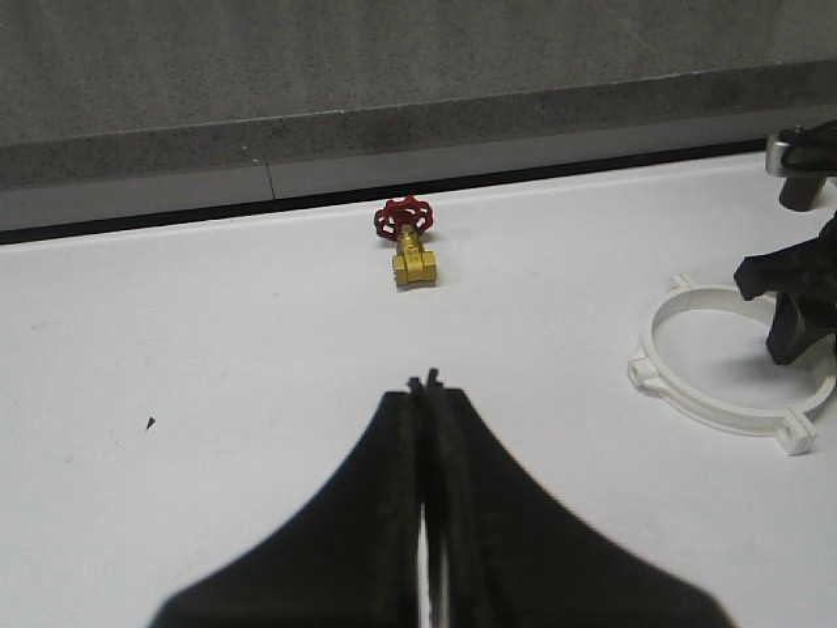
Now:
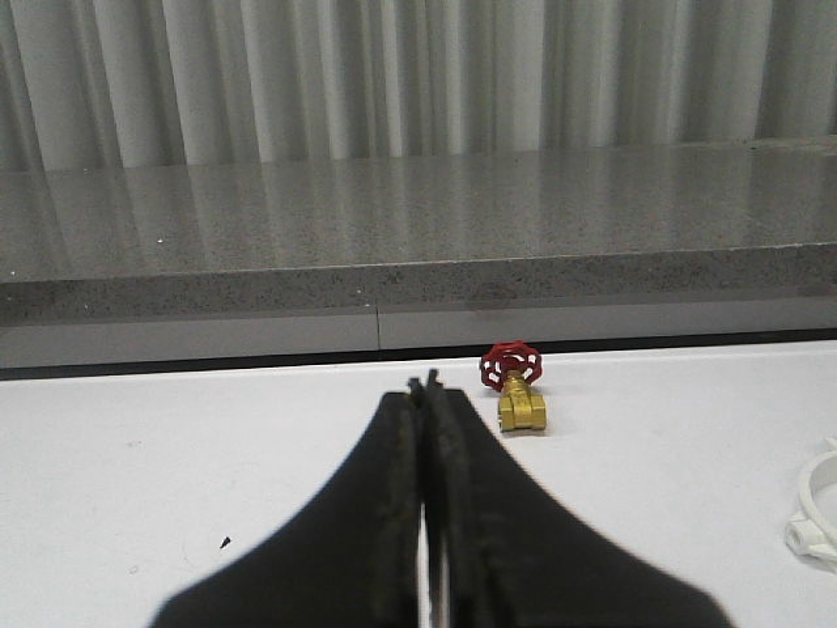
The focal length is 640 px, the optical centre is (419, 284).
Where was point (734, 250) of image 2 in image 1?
[615, 84]
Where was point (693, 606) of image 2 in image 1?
on the gripper
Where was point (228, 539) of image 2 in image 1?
[152, 420]
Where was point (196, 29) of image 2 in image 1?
out of view
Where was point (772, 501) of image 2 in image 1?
[622, 336]
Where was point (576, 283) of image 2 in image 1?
[465, 125]
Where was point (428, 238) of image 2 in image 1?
[312, 75]
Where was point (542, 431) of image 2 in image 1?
[433, 282]
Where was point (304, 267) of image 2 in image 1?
[180, 125]
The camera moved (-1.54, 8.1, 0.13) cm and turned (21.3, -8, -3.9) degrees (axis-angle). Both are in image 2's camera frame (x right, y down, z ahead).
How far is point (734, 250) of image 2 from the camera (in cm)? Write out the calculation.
In image 1: (615, 84)
Lens distortion: small
Without the rotation = (615, 84) rotated by (-21.3, 8, 3.9) degrees = (713, 341)
Shift in y = 341 - 250 = 91 px
Pixels from centre = 341 - 284 = 57 px
Depth = (focal length * move down - pixels from centre * move ahead) / shift = (640 * 8.1 - 57 * 0.13) / 91 = (5184 - 7.41) / 91 = 5176.59 / 91 = 56.9 cm
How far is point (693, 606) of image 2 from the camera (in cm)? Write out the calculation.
In image 1: it moves with the camera, so can't triangulate
Estimated depth: about 5.8 cm
